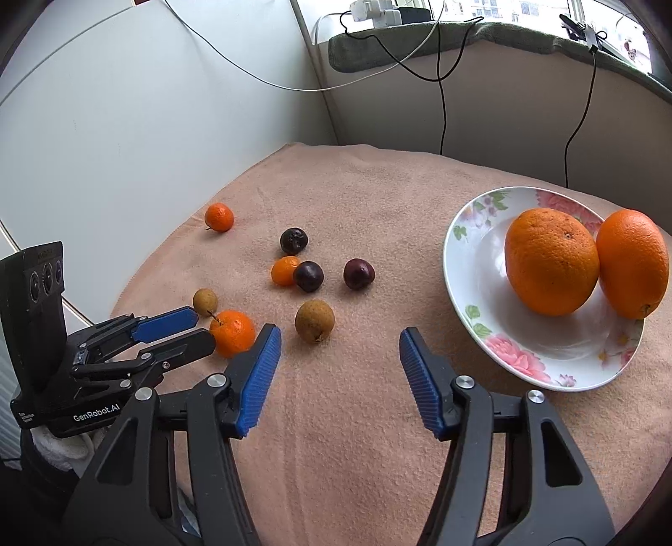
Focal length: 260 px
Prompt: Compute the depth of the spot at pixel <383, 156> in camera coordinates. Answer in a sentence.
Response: That's 13 inches.

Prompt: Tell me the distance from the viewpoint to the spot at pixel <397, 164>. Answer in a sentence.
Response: That's 12 inches.

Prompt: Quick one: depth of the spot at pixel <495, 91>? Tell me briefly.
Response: Approximately 11 inches.

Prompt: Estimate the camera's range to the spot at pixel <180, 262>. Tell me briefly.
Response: About 12 inches.

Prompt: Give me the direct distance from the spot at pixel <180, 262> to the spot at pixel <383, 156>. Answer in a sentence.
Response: The distance is about 12 inches.

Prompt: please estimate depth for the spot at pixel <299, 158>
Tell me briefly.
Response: 16 inches, roughly.

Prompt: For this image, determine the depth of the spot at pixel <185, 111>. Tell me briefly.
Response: 11 inches, roughly.

